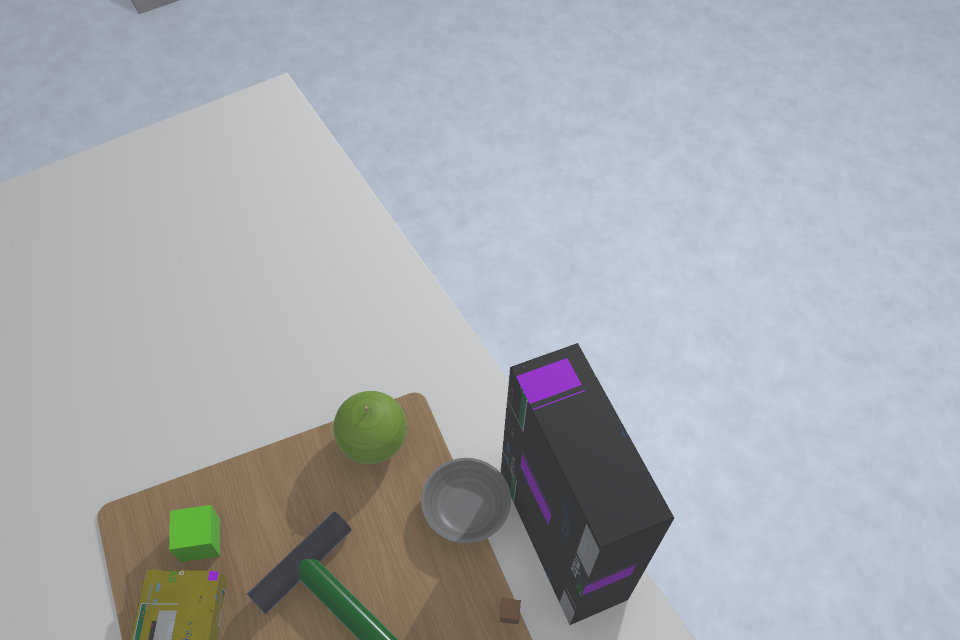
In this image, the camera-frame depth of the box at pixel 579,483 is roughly 69 centimeters.
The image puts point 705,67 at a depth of 257 centimeters.
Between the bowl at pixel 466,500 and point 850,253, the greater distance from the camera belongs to point 850,253.
